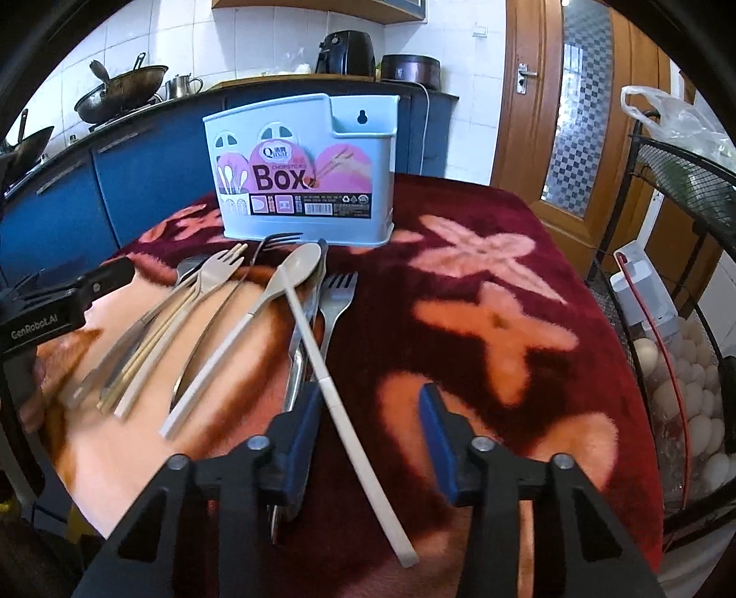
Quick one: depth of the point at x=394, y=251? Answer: 24.6cm
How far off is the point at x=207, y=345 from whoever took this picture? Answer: 15.0cm
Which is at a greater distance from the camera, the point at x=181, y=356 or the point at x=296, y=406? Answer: the point at x=181, y=356
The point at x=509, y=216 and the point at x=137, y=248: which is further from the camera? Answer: the point at x=509, y=216
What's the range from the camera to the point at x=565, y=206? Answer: 109.1cm
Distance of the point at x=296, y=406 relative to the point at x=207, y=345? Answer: 8.9cm
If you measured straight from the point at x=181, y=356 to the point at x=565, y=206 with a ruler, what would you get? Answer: 157.8cm
